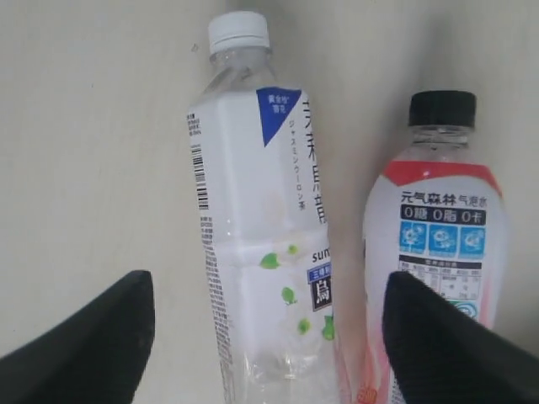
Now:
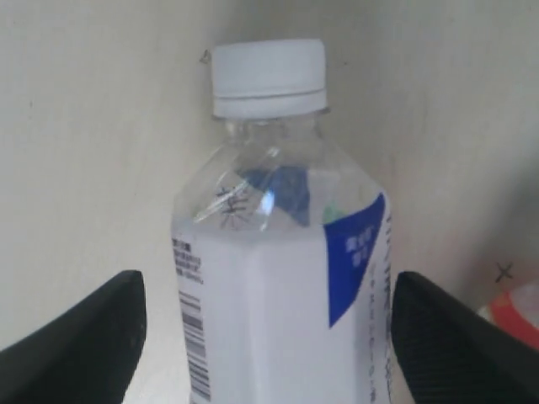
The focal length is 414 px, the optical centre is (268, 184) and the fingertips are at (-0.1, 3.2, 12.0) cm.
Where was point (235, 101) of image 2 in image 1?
[220, 42]
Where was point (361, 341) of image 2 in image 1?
[285, 160]
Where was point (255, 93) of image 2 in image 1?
[229, 36]
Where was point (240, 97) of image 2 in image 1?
[222, 39]
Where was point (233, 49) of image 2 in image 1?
[216, 19]
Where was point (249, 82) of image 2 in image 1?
[225, 30]
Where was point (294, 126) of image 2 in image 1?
[249, 55]
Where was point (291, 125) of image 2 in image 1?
[248, 54]
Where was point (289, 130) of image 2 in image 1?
[247, 56]
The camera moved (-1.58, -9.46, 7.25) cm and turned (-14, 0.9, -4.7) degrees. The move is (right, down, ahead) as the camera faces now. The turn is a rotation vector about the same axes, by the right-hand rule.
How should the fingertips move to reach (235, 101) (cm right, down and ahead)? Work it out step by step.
In image 1: (220, 42)
Lens distortion: small
Without the rotation = (220, 42) rotated by (14, -0.9, 4.7) degrees = (225, -89)
Disparity in y = -89 - 101 = -190 px
Pixels from centre = -89 - 184 = -273 px
Depth = (focal length × move down - pixels from centre × move ahead) / disparity = (414 × (-9.46) - (-273) × 7.25) / (-190) = (-3916.44 - (-1979.25)) / (-190) = -1937.19 / (-190) = 10.2 cm
Right of the camera = (x - centre x) × depth / focal length = (235 - 268) × 10.2 / 414 = -0.8 cm
Down from the camera = (y - centre y) × depth / focal length = (101 - 184) × 10.2 / 414 = -2.0 cm
Offset = (right, down, depth) - fingertips = (-0.8, -2.0, 10.2) - (-0.1, 3.2, 12.0) = (-0.7, -5.2, -1.8) cm
If I closed now, would that point be between the fingertips? no
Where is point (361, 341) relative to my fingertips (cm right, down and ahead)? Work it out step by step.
In image 1: (285, 160)
Lens distortion: small
Without the rotation = (285, 160) rotated by (14, -0.9, 4.7) degrees = (285, 56)
Disparity in y = 56 - 341 = -285 px
Pixels from centre = 56 - 184 = -128 px
Depth = (focal length × move down - pixels from centre × move ahead) / disparity = (414 × (-9.46) - (-128) × 7.25) / (-285) = (-3916.44 - (-928)) / (-285) = -2988.44 / (-285) = 10.5 cm
Right of the camera = (x - centre x) × depth / focal length = (361 - 268) × 10.5 / 414 = 2.4 cm
Down from the camera = (y - centre y) × depth / focal length = (341 - 184) × 10.5 / 414 = 4.0 cm
Offset = (right, down, depth) - fingertips = (2.4, 4.0, 10.5) - (-0.1, 3.2, 12.0) = (2.5, 0.8, -1.5) cm
If I closed now, would that point be between the fingertips? maybe
